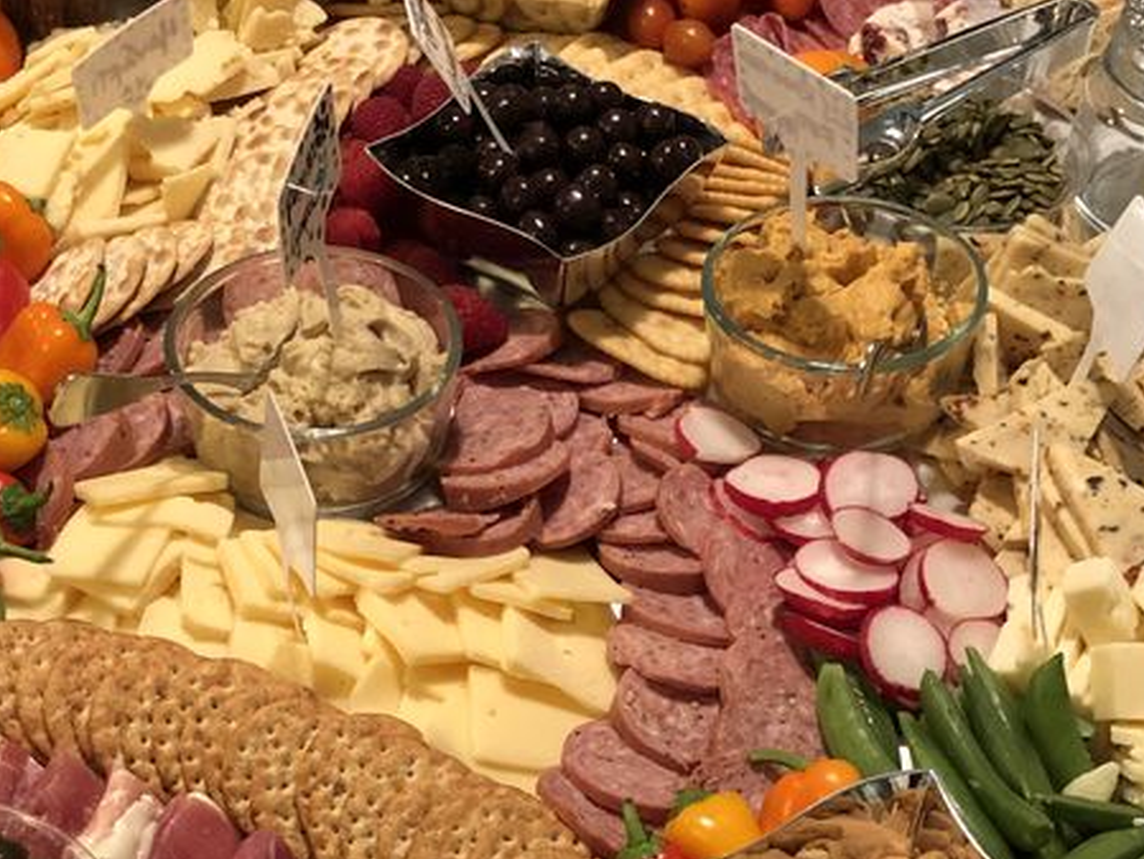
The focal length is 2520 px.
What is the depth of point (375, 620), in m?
0.773
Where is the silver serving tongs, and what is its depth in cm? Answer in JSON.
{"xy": [959, 72], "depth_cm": 95.8}
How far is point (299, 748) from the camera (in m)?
0.726
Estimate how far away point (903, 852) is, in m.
0.675
